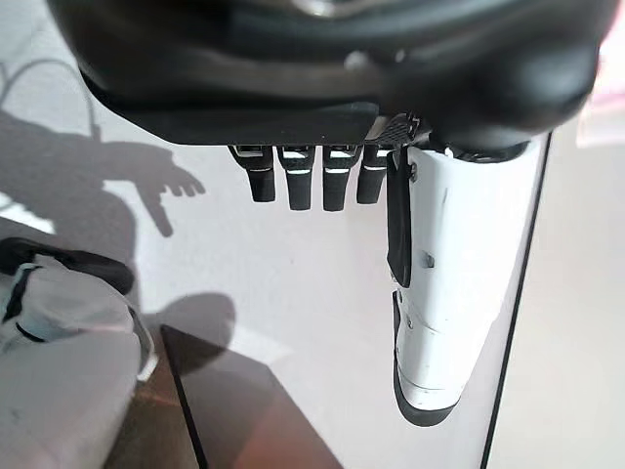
Question: What's the depth to the point at <56, 146>?
Answer: ~19.3 inches

Question: What's the depth to the point at <141, 136>?
Answer: ~21.6 inches

Question: What's the depth to the point at <318, 218>?
Answer: ~30.7 inches

Question: What's the depth to the point at <212, 155>?
Answer: ~24.2 inches

Question: What's the depth to the point at <282, 445>?
Answer: ~17.4 inches

Question: How far are the point at <141, 136> and the point at <318, 218> from each other?
Answer: ~16.0 inches

Question: Let me check the distance from the point at <56, 146> to the point at <212, 155>.
Answer: ~9.3 inches

